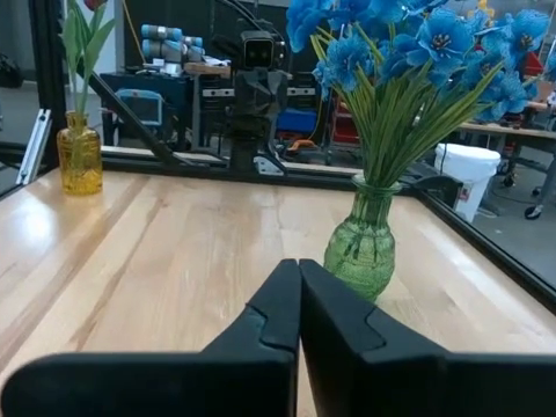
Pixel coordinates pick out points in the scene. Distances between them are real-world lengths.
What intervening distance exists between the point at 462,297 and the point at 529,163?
12.669ft

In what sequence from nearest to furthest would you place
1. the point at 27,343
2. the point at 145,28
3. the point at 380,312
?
the point at 380,312, the point at 27,343, the point at 145,28

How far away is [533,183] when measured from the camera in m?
4.235

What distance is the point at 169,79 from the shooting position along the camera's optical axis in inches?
102.75

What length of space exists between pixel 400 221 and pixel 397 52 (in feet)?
1.409

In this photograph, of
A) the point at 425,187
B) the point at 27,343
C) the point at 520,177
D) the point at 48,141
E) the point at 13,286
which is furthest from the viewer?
the point at 520,177

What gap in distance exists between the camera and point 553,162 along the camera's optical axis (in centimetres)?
326.1

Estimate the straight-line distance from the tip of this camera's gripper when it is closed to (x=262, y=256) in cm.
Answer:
37.5

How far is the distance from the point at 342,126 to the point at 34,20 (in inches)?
154.80

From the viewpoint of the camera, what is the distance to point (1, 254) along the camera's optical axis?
0.412 m

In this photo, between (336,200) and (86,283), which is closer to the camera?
(86,283)

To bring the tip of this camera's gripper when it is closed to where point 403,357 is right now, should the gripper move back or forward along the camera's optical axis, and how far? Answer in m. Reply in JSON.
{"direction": "back", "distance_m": 0.053}

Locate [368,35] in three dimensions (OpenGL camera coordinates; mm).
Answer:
(68, 131, -286)

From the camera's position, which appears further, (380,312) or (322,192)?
(322,192)

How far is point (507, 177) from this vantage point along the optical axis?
4.001 m

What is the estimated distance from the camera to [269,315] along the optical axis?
0.070 meters

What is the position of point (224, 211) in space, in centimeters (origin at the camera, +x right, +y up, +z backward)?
(-8.8, -0.5, -60.6)

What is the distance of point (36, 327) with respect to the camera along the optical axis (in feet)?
1.035

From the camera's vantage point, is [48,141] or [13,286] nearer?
[13,286]

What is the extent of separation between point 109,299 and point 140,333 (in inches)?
2.43

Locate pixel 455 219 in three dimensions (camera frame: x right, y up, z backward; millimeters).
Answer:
(304, -19, -653)

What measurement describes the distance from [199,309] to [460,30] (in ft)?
1.018

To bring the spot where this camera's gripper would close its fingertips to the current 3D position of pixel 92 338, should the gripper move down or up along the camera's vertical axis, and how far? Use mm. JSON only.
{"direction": "down", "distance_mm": 92}

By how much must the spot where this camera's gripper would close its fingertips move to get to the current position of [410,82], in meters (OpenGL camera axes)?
(0.092, 0.113, -0.172)

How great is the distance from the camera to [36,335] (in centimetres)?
30.6

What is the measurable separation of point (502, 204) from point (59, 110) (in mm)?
3921

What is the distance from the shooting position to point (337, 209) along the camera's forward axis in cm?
67.8
